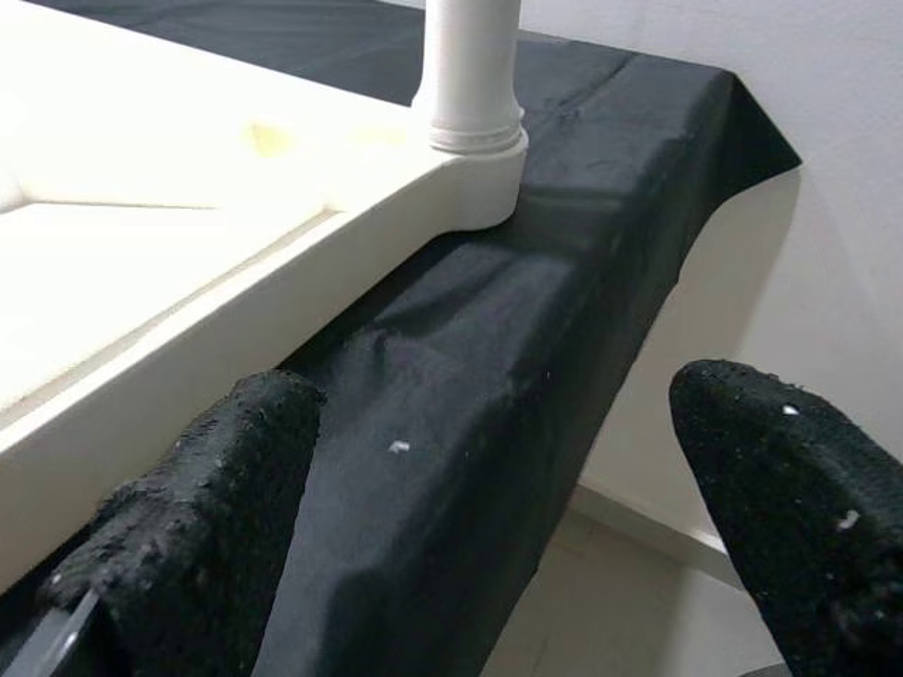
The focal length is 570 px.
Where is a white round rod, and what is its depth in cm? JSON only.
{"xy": [466, 105], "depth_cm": 20.6}
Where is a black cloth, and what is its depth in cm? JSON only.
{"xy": [471, 377], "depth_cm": 18.6}
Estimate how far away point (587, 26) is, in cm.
49.1
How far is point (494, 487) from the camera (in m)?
0.174
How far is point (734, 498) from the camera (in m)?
0.083
